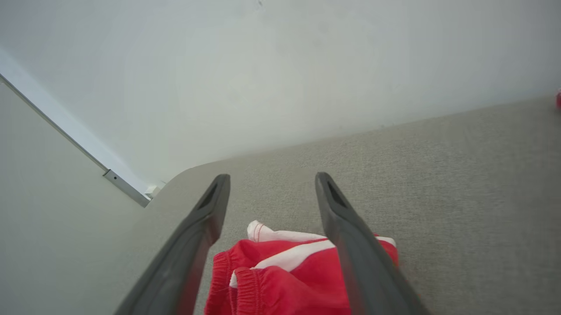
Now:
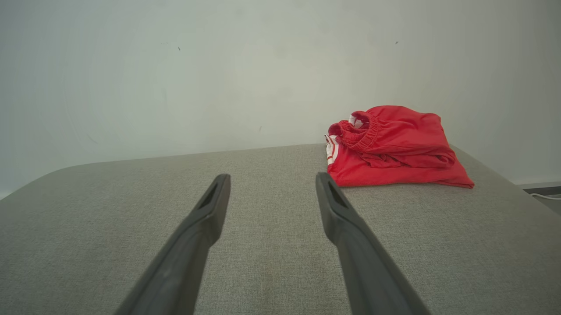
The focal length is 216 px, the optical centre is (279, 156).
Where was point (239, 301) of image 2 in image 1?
out of view
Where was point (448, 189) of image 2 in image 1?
out of view
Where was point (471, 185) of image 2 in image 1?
out of view
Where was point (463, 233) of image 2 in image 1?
out of view
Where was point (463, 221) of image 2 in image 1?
out of view
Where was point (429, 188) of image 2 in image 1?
out of view
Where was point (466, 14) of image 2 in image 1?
out of view
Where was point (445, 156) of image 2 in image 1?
out of view
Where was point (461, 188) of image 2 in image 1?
out of view
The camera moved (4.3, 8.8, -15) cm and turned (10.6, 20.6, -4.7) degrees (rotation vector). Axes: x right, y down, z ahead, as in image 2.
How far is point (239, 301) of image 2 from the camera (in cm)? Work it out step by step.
Match in image 1: out of view, so can't triangulate
Estimated depth ≈ 17.2 cm
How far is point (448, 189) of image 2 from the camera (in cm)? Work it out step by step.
Match in image 1: out of view, so can't triangulate
Estimated depth ≈ 26.8 cm
